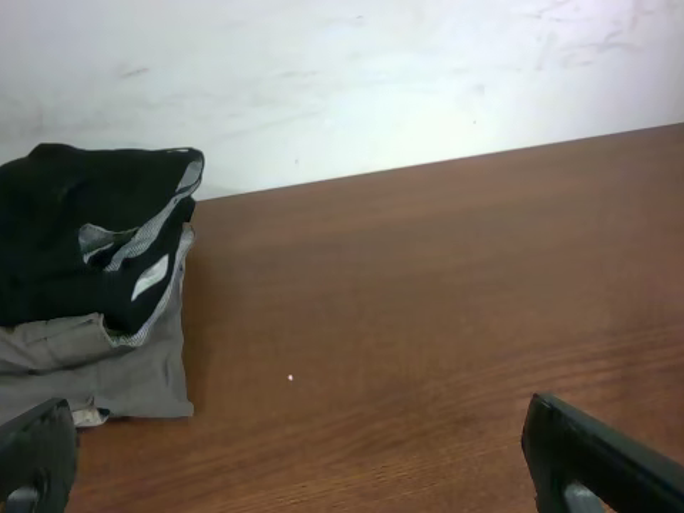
### Give me the range from the camera to the surface at (107,86).
Somewhere near 510 mm.

### Give me the range from the camera to the surface at (382,285).
Somewhere near 438 mm.

### Give me the range from the camera to the surface at (287,361).
Somewhere near 356 mm.

### Give me the range from the camera to the surface at (676,245).
Somewhere near 483 mm.

